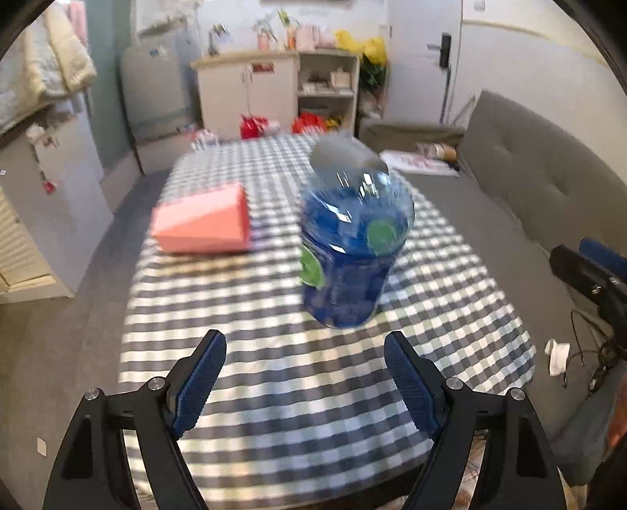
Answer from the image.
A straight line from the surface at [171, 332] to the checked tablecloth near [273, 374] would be 98 millimetres long.
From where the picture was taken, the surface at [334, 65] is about 1623 millimetres away.
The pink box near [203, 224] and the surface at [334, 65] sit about 2133 millimetres from each other.
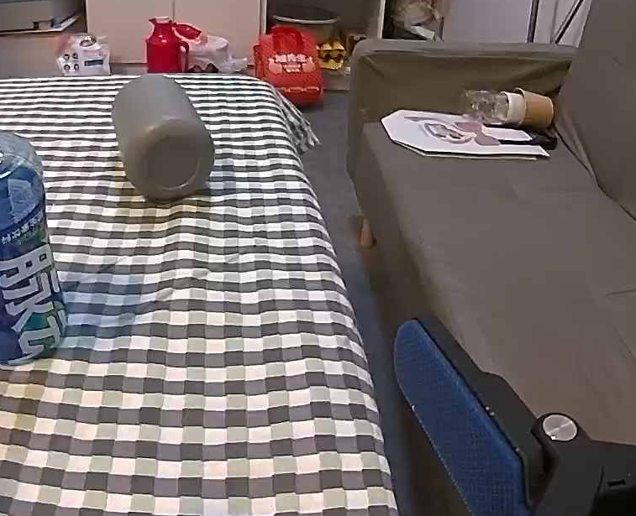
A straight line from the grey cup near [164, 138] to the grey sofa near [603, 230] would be 786 millimetres long.
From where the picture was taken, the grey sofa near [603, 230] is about 825 millimetres away.
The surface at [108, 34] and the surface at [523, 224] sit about 1720 millimetres from each other.
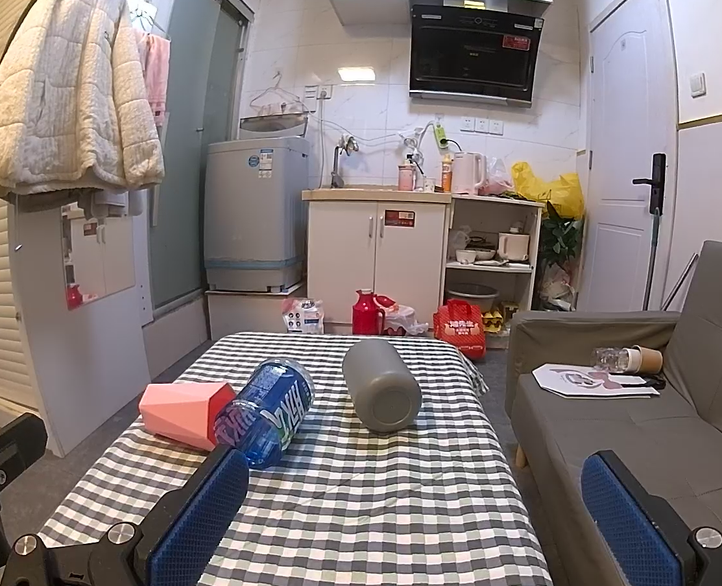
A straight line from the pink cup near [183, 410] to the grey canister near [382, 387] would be 196 millimetres long.
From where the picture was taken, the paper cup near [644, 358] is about 950 millimetres away.
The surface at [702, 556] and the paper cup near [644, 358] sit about 1195 millimetres from each other.
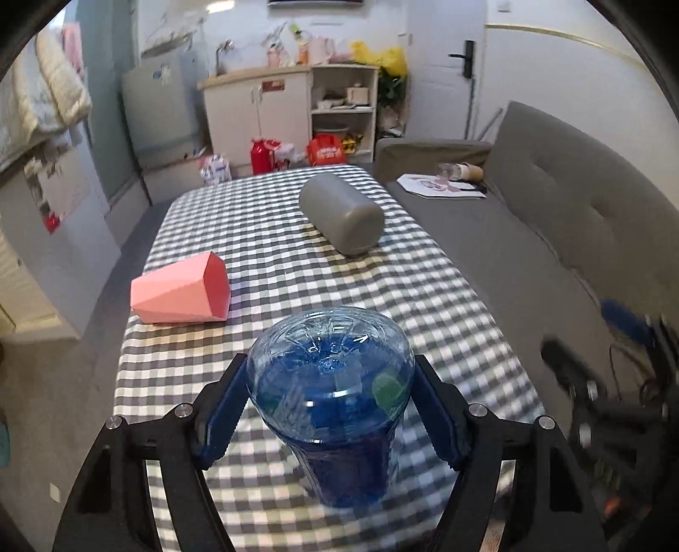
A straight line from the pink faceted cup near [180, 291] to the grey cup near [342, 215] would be 179 millimetres long.
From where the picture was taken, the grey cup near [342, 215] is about 271 millimetres away.
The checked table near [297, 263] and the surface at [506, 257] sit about 651 millimetres from each other.
